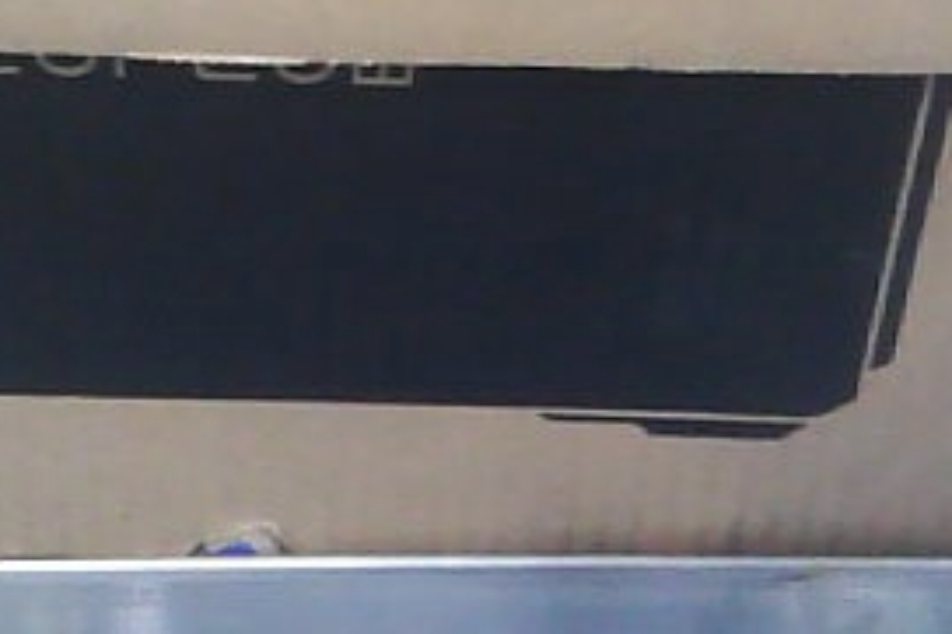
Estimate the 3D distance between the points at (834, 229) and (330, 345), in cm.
8.7
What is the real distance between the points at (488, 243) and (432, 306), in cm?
1.6
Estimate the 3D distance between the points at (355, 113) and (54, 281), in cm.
5.9
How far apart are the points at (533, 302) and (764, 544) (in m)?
0.07
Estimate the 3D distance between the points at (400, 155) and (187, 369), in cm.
5.7
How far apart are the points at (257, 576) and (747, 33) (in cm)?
14.0
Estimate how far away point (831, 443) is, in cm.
30.6
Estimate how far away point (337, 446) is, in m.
0.31
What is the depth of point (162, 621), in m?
0.32
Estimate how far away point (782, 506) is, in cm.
31.4
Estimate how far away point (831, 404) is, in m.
0.30
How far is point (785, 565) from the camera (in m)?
0.32
